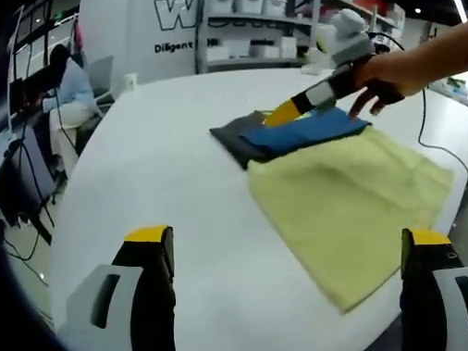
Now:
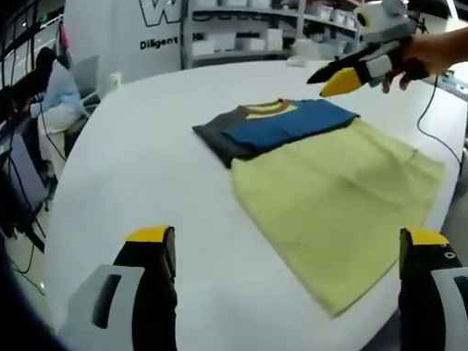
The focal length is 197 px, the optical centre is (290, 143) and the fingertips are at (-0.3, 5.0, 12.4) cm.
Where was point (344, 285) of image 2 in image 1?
[354, 283]
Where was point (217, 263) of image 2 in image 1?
[229, 260]
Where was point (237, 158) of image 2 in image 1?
[253, 160]
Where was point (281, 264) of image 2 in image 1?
[294, 261]
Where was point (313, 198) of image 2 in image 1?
[325, 200]
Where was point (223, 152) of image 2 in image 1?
[239, 154]
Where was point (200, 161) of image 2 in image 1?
[216, 162]
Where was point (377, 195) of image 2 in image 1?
[388, 200]
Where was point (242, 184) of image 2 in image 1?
[258, 185]
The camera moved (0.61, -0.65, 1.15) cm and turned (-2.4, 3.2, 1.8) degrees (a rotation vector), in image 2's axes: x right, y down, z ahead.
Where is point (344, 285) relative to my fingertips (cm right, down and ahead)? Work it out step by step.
In image 1: (354, 283)
Lens distortion: too large to triangulate
Depth by eye ≈ 14.4 cm
Right of the camera ≈ 5.0 cm
Down from the camera ≈ 13.4 cm
From the fingertips = (right, down, depth) − fingertips = (5.0, 13.4, 14.4) − (-0.3, 5.0, 12.4) = (5.3, 8.4, 2.0) cm
Between the fingers? no
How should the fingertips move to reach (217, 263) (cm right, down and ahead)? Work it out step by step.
In image 1: (229, 260)
Lens distortion: too large to triangulate
Depth by eye ≈ 15.5 cm
Right of the camera ≈ -7.0 cm
Down from the camera ≈ 11.6 cm
From the fingertips = (right, down, depth) − fingertips = (-7.0, 11.6, 15.5) − (-0.3, 5.0, 12.4) = (-6.7, 6.6, 3.1) cm
Between the fingers? no
